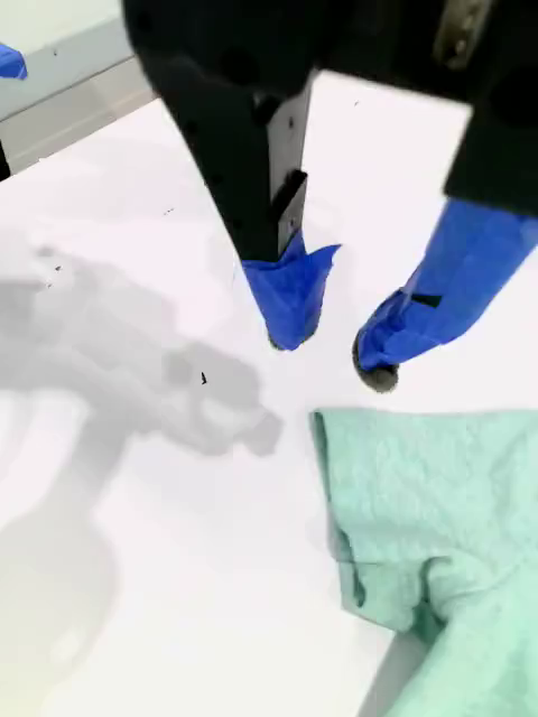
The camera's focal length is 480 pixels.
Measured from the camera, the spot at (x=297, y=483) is 16.5cm away.
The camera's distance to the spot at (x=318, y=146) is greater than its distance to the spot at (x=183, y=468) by 14.4cm.
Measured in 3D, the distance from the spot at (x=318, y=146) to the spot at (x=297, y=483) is 22.5cm.
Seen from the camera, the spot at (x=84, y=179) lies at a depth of 22.4cm.
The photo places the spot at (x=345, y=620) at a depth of 14.3cm.
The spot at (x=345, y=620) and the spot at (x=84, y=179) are 21.7cm apart.
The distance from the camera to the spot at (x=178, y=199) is 23.6cm.
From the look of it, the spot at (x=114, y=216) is 21.7cm from the camera.
